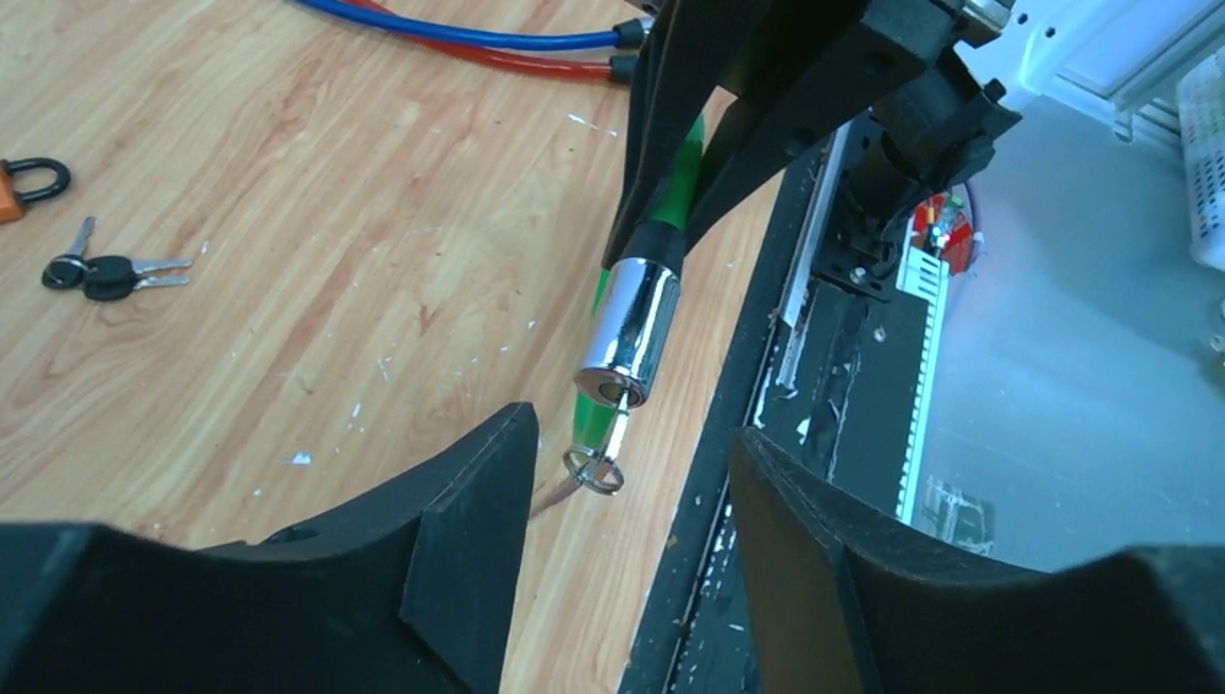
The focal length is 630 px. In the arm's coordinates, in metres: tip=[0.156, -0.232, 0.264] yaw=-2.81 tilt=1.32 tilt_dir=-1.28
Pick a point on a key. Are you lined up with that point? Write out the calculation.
Key: at (65, 271)
Where the gripper would land, going straight down: (545, 559)
Offset right in the picture ≈ -0.301 m
Offset up in the picture ≈ 0.148 m
Picture right, in the arm's axes = (cos(yaw), sin(yaw)) = (cos(-2.81), sin(-2.81)) = (-0.946, -0.326)
Picture up, in the arm's axes = (-sin(yaw), cos(yaw)) = (0.326, -0.946)
Move = offset right × picture right + offset up × picture up = -0.301 × (-0.946, -0.326) + 0.148 × (0.326, -0.946) = (0.333, -0.042) m
New position = tip + move = (0.156, -0.232) + (0.333, -0.042) = (0.489, -0.274) m
Length of the move = √(0.333² + (-0.042)²) = 0.336 m
Lined up (within 0.02 m)? 0.336 ≥ 0.02, so no
